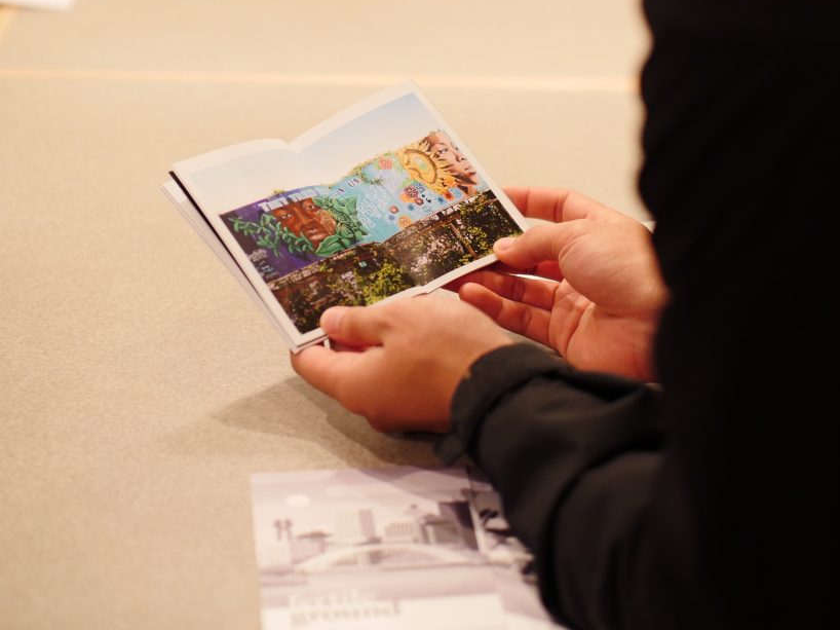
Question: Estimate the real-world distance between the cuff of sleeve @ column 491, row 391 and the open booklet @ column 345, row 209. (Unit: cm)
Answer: 22.3 centimeters

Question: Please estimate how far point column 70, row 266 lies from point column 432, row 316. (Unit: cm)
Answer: 29.6 centimeters

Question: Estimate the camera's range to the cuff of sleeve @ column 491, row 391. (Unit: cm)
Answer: 96.5 centimeters

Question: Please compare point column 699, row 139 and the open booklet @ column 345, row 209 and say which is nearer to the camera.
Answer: Point column 699, row 139

